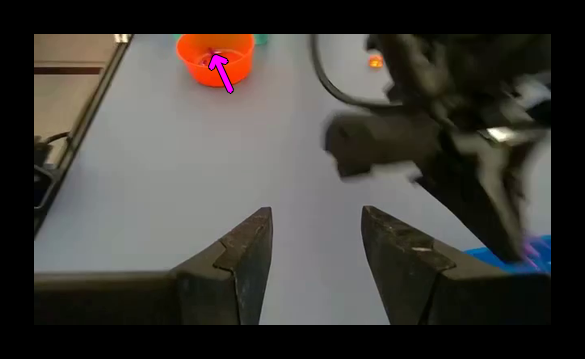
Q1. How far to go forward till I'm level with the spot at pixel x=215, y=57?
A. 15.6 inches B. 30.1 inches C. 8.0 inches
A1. A.

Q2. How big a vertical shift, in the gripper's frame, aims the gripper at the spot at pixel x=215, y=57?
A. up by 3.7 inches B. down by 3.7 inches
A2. A.

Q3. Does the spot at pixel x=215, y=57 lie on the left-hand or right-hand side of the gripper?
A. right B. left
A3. B.

